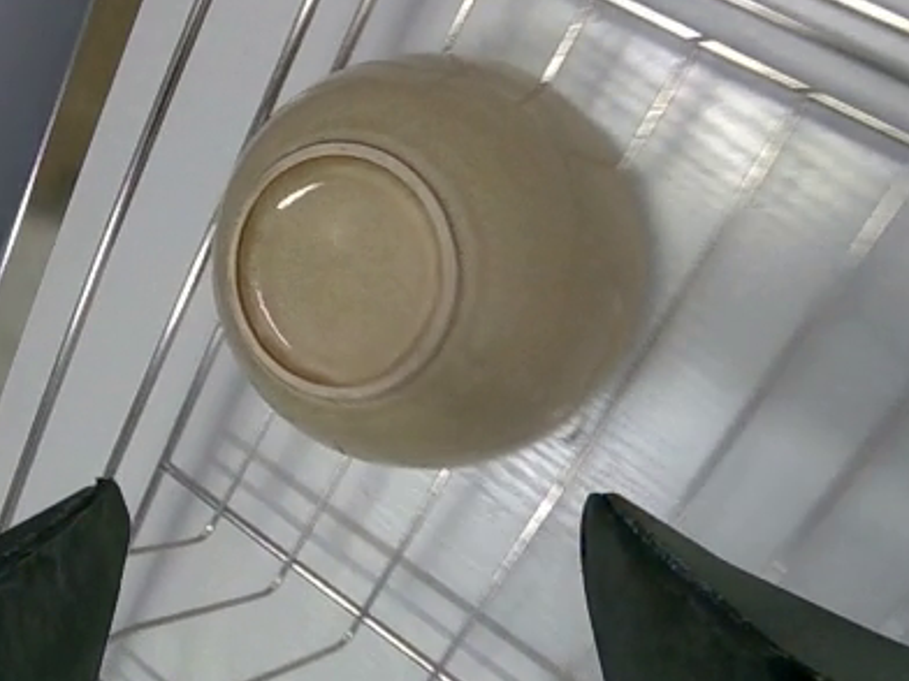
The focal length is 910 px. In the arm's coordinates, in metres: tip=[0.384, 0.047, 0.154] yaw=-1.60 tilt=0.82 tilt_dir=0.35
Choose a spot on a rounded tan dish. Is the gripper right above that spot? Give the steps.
Rounded tan dish: at (432, 253)
Going straight down, the gripper lands at: (478, 437)
Gap right in the image ≈ -0.006 m
Gap up in the image ≈ 0.043 m
Image right, in the arm's axes = (cos(yaw), sin(yaw)) = (cos(-1.60), sin(-1.60)) = (-0.029, -1.000)
Image up, in the arm's axes = (-sin(yaw), cos(yaw)) = (1.000, -0.029)
Move = gap right × image right + gap up × image up = -0.006 × (-0.029, -1.000) + 0.043 × (1.000, -0.029) = (0.043, 0.005) m
Goal = tip + move = (0.384, 0.047) + (0.043, 0.005) = (0.427, 0.052) m
Length of the move = √(0.043² + 0.005²) = 0.043 m
Lined up (within 0.02 m)? 0.043 ≥ 0.02, so no
